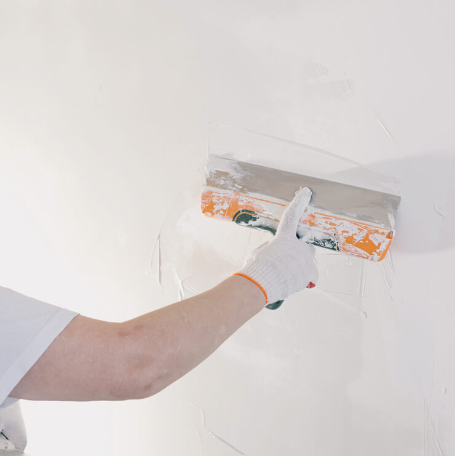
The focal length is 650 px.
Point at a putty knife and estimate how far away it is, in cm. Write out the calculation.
Location: (321, 218)
Edges: (205, 183), (393, 229)
Size in the image = √((393 - 205)² + (229 - 183)²) = 194 px
True size ≈ 30.2 cm
Depth = focal length · true size / size in the image = 650 · 30.2 / 194 = 101.2 cm
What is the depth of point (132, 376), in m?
0.817
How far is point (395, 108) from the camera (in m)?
0.933
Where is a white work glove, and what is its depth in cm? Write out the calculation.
Location: (283, 256)
Edges: (267, 303), (307, 187)
Size in the image = √((307 - 267)² + (303 - 187)²) = 123 px
True size ≈ 18.4 cm
Depth = focal length · true size / size in the image = 650 · 18.4 / 123 = 97.2 cm
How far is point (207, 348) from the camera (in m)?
0.867
